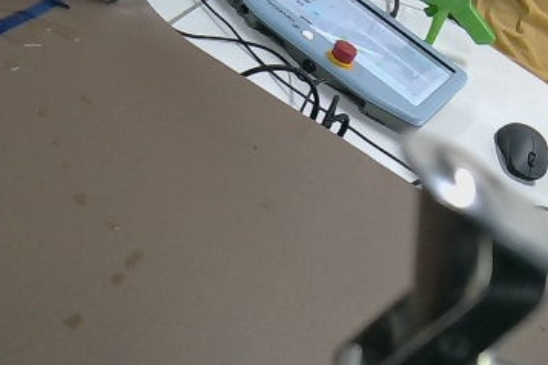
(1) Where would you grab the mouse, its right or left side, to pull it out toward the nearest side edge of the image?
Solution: Right.
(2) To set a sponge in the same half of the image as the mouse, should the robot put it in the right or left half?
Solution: Right.
